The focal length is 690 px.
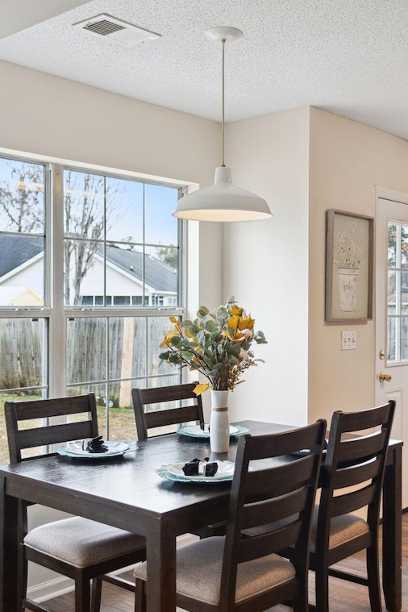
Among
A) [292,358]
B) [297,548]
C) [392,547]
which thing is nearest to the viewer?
[297,548]

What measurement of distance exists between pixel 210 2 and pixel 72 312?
1.73 metres

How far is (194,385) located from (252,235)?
1.09 metres

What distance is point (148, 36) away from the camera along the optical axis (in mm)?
2946

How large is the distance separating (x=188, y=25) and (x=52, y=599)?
274 centimetres

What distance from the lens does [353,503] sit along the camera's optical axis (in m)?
2.82

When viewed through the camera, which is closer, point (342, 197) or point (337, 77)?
point (337, 77)

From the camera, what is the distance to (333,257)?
4123 mm

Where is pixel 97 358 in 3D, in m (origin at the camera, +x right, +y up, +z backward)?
(-0.58, -0.29, -3.79)

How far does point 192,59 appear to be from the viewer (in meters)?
3.24

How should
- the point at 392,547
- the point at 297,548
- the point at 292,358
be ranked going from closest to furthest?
the point at 297,548 < the point at 392,547 < the point at 292,358

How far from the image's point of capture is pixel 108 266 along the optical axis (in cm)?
386

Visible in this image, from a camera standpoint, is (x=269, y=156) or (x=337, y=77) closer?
(x=337, y=77)

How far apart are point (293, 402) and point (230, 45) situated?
1.98 meters

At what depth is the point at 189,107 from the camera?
407 cm

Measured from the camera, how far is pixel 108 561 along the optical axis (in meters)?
2.63

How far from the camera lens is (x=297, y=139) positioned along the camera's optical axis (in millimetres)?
4016

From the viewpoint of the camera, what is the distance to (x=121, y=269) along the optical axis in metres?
3.93

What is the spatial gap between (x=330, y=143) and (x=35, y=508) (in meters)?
2.61

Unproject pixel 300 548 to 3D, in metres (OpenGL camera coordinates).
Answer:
(0.35, -0.88, -2.50)

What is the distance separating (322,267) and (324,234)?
0.64 feet

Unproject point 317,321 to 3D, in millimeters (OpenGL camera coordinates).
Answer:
(657, -89, -4009)

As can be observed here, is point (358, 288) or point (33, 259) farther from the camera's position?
point (358, 288)
